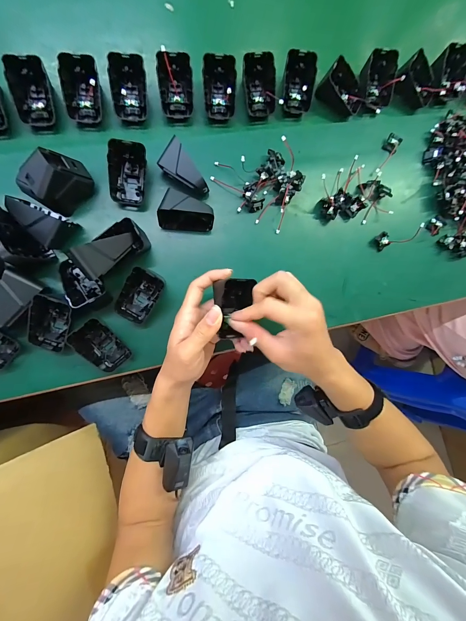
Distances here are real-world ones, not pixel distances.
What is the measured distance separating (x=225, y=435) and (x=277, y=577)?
20.1cm

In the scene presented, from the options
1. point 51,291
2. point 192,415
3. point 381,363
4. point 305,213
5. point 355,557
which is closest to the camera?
point 355,557

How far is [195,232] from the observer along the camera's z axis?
1.237ft

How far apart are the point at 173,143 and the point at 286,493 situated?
439 millimetres

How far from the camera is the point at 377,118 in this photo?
0.43m

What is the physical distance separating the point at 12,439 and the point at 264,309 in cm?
42.7

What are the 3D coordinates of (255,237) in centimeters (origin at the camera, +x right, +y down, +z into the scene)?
(3.1, -10.4, 38.5)

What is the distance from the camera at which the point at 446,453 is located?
4.188ft

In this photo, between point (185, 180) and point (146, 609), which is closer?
point (146, 609)

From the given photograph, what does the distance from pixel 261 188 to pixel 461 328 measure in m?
0.50

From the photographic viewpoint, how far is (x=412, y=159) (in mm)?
424

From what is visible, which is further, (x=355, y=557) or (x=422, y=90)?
(x=422, y=90)

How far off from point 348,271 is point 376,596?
34.4 cm

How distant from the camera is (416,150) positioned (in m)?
0.42

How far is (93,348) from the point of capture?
0.34 m

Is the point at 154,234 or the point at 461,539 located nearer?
the point at 461,539

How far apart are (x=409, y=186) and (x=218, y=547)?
22.05 inches

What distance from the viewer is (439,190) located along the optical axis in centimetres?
42.5

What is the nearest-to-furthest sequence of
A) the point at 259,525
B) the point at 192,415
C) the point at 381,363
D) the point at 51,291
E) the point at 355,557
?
the point at 355,557, the point at 259,525, the point at 51,291, the point at 192,415, the point at 381,363

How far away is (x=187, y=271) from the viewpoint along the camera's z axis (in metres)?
0.38

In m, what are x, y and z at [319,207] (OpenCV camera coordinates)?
(0.127, -0.151, 0.396)

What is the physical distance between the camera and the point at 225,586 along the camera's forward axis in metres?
0.25

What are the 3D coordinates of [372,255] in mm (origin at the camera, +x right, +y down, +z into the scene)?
(213, -83, 413)
